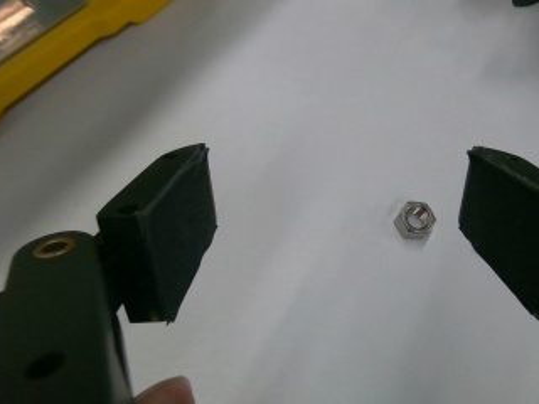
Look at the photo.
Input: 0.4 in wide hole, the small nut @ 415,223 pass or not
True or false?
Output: false
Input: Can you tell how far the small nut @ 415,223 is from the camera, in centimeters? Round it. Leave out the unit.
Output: 23
